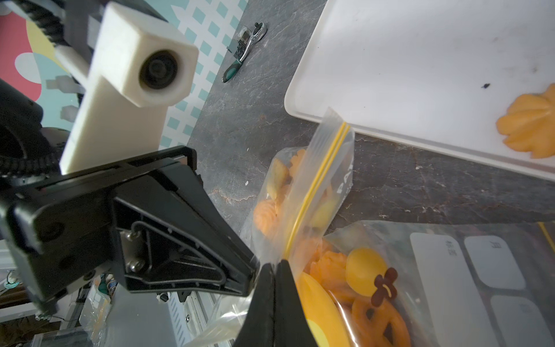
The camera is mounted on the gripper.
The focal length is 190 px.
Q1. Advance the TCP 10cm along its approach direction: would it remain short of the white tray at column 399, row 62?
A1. Yes.

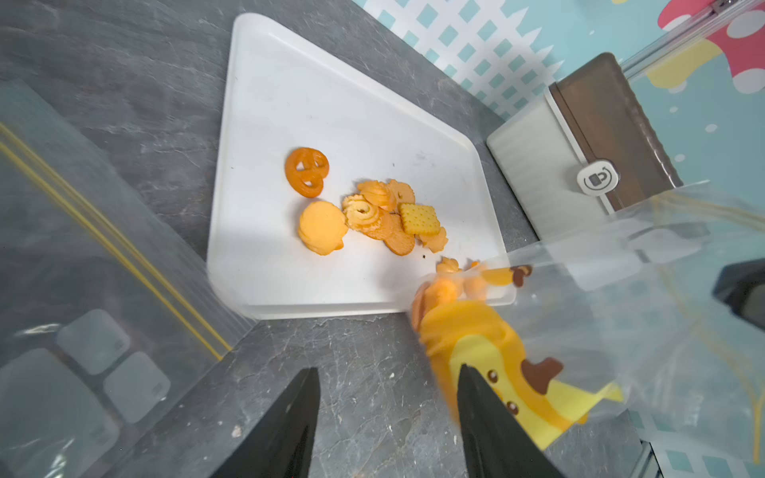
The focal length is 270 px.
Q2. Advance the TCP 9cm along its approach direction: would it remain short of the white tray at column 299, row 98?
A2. Yes.

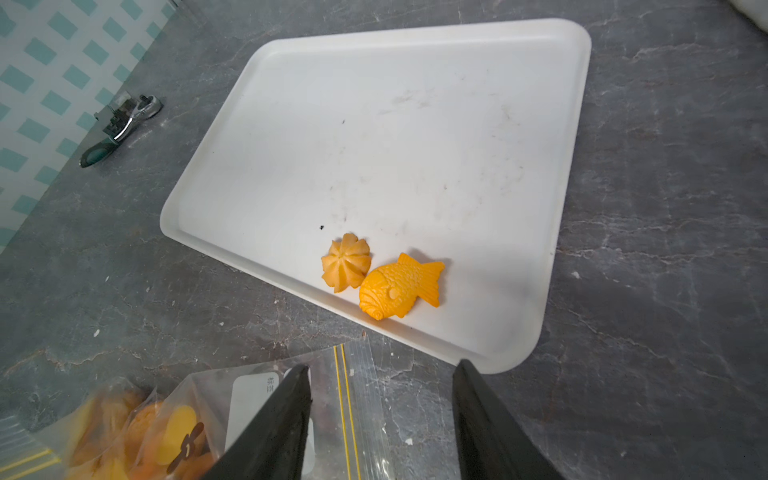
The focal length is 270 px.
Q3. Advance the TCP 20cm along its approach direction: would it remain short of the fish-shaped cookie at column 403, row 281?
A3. No.

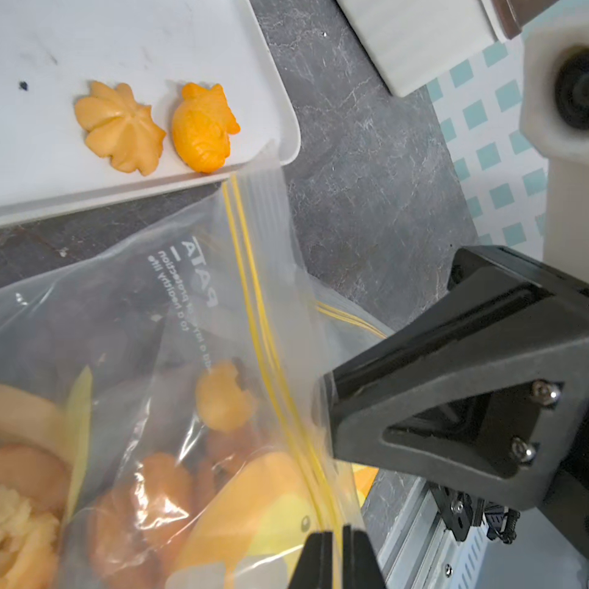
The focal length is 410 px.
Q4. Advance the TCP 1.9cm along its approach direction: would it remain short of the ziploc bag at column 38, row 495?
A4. Yes.

